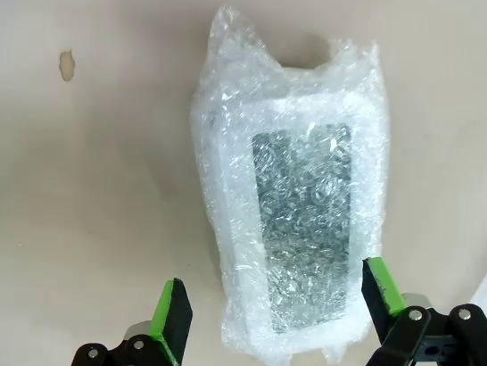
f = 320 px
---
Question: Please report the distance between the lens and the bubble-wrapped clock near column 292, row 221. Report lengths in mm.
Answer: Roughly 138 millimetres.

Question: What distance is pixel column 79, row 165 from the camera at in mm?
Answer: Approximately 168 millimetres.

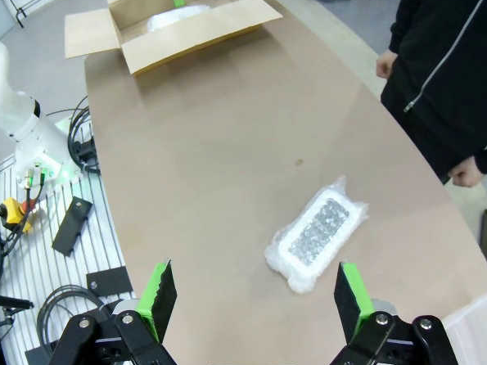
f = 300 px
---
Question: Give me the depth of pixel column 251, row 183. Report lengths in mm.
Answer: Depth: 522 millimetres.

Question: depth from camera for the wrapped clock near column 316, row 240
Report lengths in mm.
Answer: Approximately 419 millimetres.

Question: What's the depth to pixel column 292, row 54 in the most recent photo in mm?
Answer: Around 661 millimetres.

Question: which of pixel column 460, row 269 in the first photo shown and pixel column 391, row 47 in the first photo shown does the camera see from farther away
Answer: Probably pixel column 460, row 269 in the first photo shown.

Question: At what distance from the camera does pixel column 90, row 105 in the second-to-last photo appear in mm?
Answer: Depth: 156 millimetres.

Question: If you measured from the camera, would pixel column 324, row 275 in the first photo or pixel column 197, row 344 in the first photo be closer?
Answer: Pixel column 324, row 275 in the first photo sits closer.

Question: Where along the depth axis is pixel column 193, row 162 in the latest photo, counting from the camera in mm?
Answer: Pixel column 193, row 162 in the latest photo sits about 549 millimetres away.

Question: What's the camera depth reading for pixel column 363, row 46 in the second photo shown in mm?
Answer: It's about 1877 millimetres away.

